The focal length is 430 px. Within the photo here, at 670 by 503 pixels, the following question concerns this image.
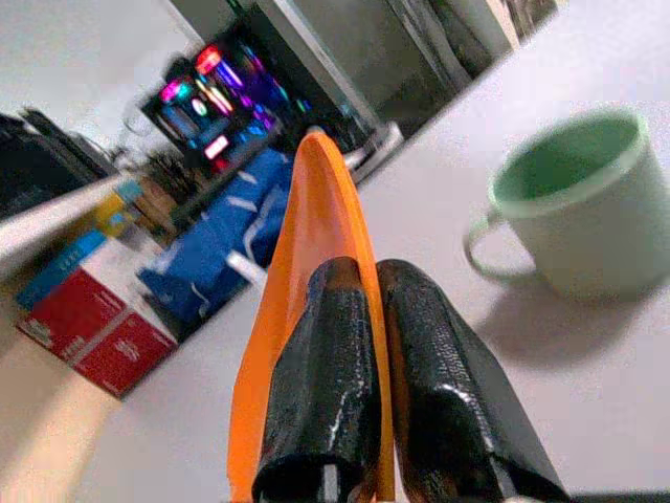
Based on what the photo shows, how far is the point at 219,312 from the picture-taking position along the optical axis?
74.2 centimetres

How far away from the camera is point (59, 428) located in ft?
2.092

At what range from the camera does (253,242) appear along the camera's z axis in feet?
2.331

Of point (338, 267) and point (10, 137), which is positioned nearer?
point (338, 267)

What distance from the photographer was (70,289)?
70.5cm

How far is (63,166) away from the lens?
870 millimetres

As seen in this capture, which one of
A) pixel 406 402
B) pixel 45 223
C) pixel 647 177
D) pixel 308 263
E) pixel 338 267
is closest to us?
pixel 406 402

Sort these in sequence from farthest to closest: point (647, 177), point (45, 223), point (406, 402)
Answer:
point (45, 223), point (647, 177), point (406, 402)

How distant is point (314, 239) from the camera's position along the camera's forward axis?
0.159 meters

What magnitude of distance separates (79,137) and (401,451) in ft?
4.055

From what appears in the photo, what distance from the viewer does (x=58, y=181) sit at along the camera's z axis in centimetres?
86.3

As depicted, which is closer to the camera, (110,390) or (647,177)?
(647,177)

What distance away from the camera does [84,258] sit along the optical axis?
0.729 metres

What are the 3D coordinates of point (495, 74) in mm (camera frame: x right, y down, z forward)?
(253, -274, 668)

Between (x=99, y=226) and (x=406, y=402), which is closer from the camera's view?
(x=406, y=402)

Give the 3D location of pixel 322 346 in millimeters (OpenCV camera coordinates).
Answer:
(-2, 15, 63)

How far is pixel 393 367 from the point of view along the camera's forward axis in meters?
0.068

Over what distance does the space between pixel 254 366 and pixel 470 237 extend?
6.76 inches

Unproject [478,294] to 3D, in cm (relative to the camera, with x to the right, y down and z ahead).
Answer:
(10.7, 3.6, 31.7)

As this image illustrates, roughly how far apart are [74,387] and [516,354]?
0.739m

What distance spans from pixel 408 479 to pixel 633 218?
223 mm

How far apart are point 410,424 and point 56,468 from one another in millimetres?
722

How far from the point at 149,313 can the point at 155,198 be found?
464mm
